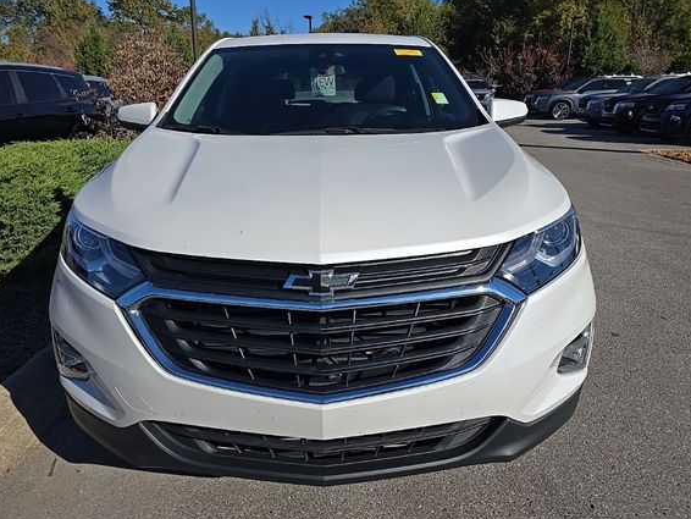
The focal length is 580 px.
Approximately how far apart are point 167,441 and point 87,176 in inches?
136

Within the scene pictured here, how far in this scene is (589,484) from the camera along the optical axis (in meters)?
2.34

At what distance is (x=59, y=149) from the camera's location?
15.2 ft

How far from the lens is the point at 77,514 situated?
2181 millimetres

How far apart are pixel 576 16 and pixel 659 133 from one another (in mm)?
22831

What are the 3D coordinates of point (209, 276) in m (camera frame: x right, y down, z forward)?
(-0.42, 0.05, 1.76)

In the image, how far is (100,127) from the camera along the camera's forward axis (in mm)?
8860

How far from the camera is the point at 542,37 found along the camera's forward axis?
116 ft

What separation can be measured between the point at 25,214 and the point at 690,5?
49063mm

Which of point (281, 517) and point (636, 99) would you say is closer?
point (281, 517)

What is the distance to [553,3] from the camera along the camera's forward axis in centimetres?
3351

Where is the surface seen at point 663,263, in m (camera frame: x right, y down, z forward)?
(2.74, 0.03, 5.08)

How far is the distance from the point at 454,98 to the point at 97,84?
30.0 ft

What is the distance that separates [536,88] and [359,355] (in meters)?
33.5

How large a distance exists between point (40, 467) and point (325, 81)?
244 cm

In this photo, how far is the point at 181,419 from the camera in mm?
1825

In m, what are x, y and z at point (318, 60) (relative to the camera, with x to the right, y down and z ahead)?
(-0.16, -1.18, 3.46)

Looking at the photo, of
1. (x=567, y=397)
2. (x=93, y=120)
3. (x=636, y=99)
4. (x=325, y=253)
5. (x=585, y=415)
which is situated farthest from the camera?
(x=636, y=99)

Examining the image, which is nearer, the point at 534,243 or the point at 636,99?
the point at 534,243

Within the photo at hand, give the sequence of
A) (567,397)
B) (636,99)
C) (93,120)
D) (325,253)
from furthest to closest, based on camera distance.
(636,99)
(93,120)
(567,397)
(325,253)

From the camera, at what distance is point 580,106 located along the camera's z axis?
22.3 m

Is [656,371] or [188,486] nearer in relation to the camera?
[188,486]

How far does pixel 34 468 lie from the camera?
2445 millimetres
